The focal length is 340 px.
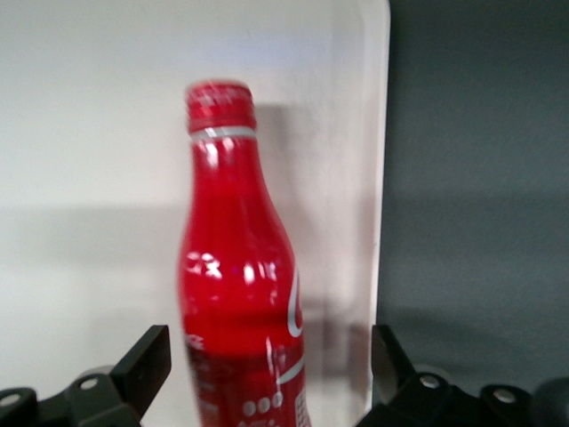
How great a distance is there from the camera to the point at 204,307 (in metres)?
0.134

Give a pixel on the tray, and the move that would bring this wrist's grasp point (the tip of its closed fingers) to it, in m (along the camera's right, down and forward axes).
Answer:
(89, 133), offset (-0.104, -0.099, 0.039)

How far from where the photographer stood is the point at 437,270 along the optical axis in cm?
18.1

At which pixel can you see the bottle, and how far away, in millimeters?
(240, 268), 133 millimeters

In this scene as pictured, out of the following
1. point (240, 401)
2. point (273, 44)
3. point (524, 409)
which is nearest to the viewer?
point (524, 409)

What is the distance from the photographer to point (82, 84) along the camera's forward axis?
0.191 meters

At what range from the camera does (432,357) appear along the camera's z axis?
187mm

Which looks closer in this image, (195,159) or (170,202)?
(195,159)

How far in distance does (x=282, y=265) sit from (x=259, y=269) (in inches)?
0.42

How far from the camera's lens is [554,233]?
0.174 meters

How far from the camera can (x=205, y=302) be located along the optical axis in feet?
0.439

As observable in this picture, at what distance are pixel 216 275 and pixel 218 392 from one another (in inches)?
1.92

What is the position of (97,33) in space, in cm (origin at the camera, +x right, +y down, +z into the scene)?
(-10.6, -10.0, 18.8)

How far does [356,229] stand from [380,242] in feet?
0.047

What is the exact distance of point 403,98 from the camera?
0.177m

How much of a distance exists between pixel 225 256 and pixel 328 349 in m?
0.094

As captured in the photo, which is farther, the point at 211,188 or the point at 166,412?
the point at 166,412

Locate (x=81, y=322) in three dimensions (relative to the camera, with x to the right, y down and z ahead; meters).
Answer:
(-0.123, 0.065, 0.202)

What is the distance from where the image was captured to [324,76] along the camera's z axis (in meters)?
0.177
